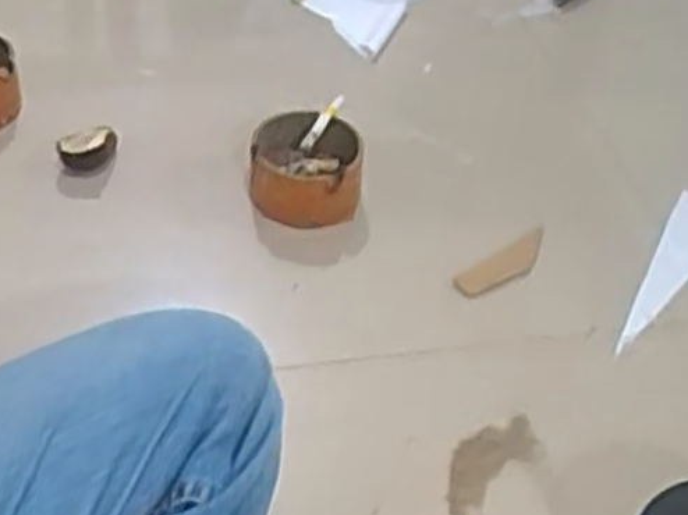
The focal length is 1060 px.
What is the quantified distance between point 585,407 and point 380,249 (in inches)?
7.43

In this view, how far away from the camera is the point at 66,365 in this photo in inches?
19.93

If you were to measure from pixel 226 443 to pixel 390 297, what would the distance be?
256 mm

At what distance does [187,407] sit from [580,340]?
31.8 cm

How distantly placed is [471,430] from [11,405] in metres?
0.284

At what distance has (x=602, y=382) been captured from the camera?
27.39 inches

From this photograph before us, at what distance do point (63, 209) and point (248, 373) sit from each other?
32.8cm

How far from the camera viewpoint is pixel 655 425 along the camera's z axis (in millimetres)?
675

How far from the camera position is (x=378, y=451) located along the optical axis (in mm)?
635

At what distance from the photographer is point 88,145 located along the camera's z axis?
2.638ft

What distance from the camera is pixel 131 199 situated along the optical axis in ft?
2.648

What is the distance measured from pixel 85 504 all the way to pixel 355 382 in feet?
0.821

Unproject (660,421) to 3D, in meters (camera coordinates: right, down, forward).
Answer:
(0.197, 0.101, 0.678)

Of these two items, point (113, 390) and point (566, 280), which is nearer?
point (113, 390)

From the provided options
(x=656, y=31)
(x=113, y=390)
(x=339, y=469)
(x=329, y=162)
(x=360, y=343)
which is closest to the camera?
(x=113, y=390)

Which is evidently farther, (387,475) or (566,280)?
(566,280)

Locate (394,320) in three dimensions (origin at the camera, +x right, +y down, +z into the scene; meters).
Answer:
(0.033, 0.041, 0.714)

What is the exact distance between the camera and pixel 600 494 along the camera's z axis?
62.4cm

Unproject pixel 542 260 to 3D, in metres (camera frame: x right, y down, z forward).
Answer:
(0.143, 0.002, 0.774)

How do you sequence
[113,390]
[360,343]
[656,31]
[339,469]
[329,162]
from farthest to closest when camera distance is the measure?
[656,31] > [329,162] > [360,343] > [339,469] > [113,390]

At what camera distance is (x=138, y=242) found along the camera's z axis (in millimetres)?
765

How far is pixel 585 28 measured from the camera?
42.24 inches

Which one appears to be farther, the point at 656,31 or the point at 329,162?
the point at 656,31
